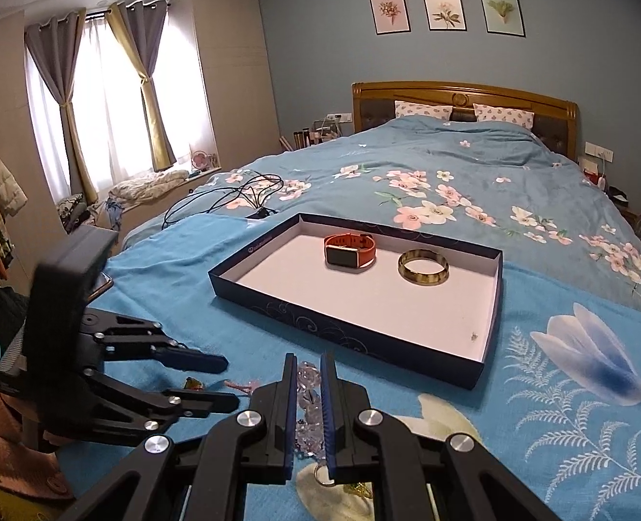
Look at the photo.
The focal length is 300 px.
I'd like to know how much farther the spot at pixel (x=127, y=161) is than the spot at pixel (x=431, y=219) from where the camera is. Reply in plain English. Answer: 1.50 m farther.
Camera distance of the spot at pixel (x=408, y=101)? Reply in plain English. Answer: Somewhere near 2.00 m.
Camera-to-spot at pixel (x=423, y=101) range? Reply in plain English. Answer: Depth: 1.93 m.
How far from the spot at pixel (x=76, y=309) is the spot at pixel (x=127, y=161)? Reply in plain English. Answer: Just about 2.67 m.
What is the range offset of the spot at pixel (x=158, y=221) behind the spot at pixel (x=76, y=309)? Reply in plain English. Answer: That's about 0.88 m.
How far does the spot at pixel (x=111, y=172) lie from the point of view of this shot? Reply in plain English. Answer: Looks like 1.98 m.
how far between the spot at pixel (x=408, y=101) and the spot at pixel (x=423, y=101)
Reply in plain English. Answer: roughly 0.12 m
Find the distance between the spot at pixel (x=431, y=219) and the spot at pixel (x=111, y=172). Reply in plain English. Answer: Around 2.51 m, point to point.
